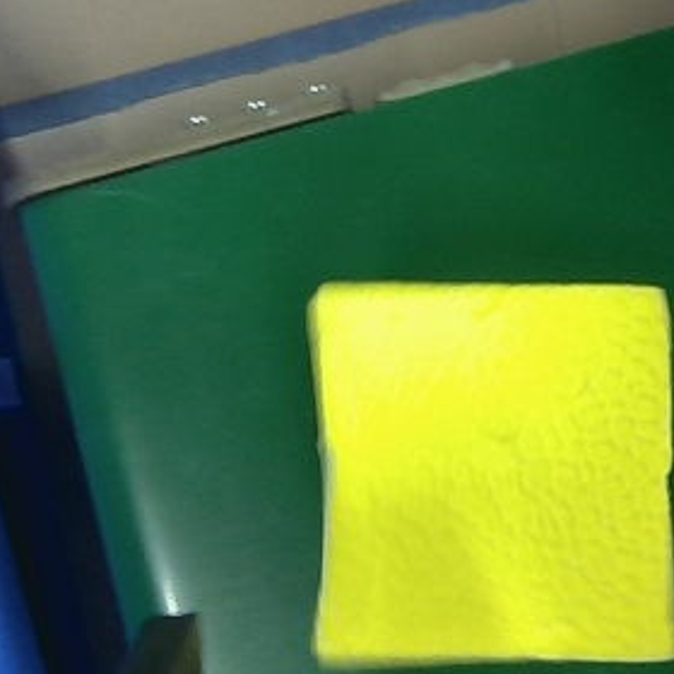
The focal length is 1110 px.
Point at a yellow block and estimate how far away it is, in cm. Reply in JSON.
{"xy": [497, 475], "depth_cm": 22.0}
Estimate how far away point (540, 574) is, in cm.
21.7
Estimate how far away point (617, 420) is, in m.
0.22
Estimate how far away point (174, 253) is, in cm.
24.4
